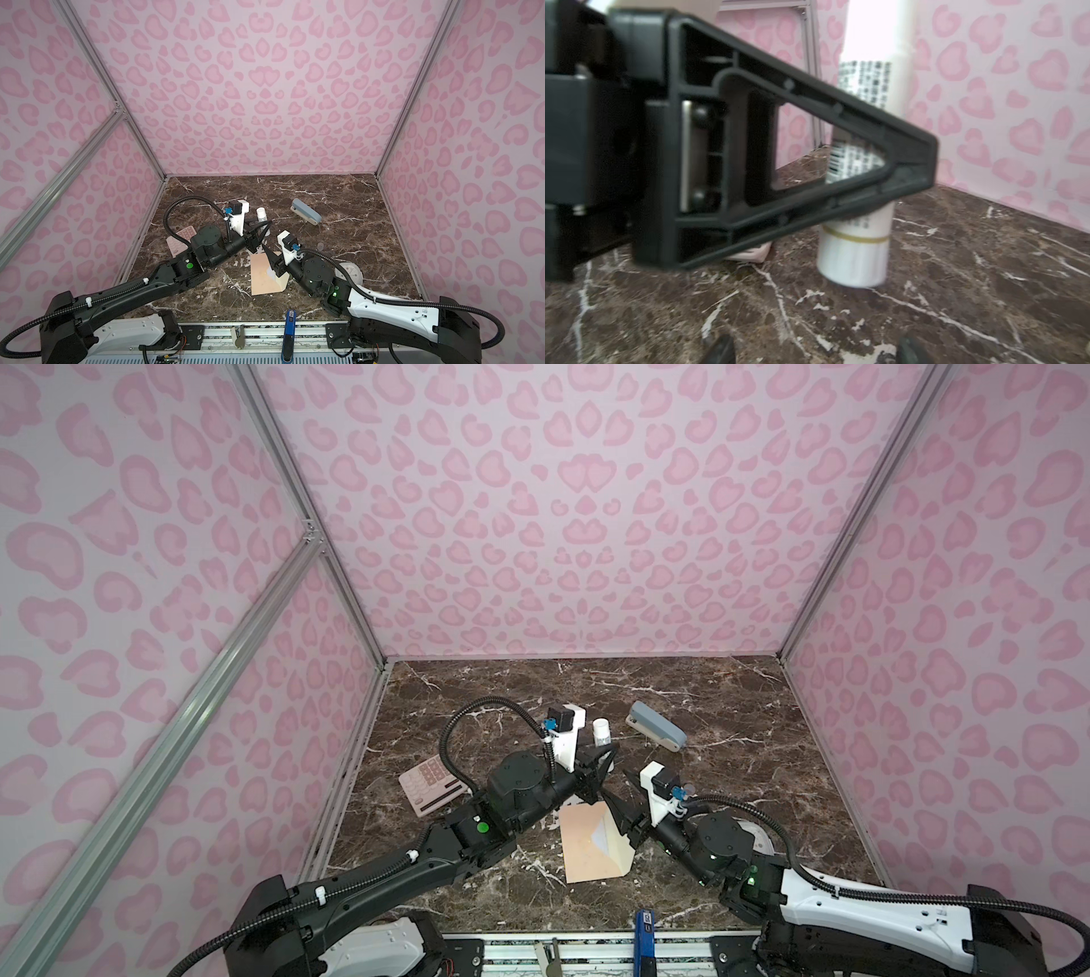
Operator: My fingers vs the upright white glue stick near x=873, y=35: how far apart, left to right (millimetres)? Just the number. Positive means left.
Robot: -20
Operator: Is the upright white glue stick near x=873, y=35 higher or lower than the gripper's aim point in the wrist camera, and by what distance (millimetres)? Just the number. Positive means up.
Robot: +80
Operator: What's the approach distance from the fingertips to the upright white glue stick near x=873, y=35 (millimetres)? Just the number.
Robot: 34
